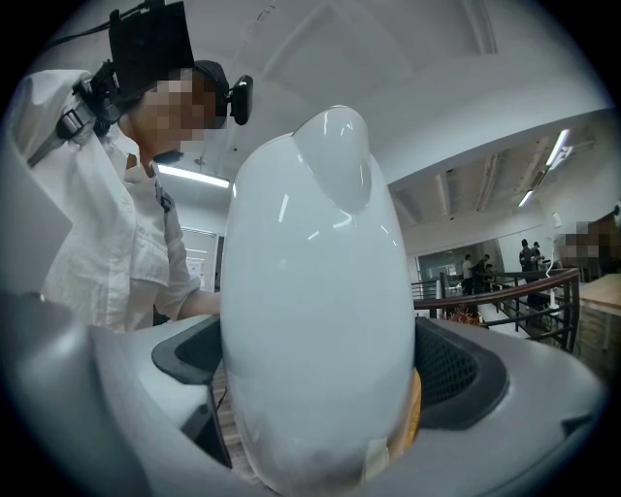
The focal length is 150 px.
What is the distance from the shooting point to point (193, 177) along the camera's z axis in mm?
1807

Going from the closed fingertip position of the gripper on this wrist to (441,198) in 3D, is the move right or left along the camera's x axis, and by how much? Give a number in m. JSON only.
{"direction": "right", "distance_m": 4.239}

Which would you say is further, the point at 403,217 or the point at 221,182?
the point at 403,217

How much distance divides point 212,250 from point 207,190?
4.497 feet

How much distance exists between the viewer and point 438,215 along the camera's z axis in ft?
15.497

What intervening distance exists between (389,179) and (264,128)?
216.0 cm

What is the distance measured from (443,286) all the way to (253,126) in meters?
7.508

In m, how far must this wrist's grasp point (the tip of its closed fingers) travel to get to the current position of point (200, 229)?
3.734

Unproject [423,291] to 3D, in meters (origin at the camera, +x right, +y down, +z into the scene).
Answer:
(4.738, 1.877, 5.229)

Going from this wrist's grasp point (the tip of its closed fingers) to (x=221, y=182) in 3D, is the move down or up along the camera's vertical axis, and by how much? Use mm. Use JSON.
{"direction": "up", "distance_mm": 1097}

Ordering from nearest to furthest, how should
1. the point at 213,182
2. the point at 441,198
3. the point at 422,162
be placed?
the point at 422,162 → the point at 213,182 → the point at 441,198

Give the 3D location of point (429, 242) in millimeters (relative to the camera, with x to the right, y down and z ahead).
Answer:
(4893, -217, 5177)

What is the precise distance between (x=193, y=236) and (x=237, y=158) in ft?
6.269

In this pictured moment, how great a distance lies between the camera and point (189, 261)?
252.1 centimetres

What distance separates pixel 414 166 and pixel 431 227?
18.567 ft

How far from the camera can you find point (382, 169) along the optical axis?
4.645 feet

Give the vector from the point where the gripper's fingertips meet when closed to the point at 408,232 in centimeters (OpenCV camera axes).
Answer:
(435.8, -72.1, 577.3)

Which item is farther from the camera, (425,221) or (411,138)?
(425,221)

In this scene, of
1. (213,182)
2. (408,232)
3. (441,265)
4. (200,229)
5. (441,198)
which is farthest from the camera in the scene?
(408,232)

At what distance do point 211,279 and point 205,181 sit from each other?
6.256 ft

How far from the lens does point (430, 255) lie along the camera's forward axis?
5217 millimetres

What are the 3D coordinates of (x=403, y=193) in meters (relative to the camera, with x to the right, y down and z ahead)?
(2.781, -1.635, 3.918)

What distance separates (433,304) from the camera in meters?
0.935

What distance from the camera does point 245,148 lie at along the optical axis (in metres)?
2.340

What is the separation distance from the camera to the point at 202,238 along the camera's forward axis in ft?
9.215

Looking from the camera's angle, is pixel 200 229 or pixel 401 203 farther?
pixel 401 203

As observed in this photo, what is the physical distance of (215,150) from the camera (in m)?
2.261
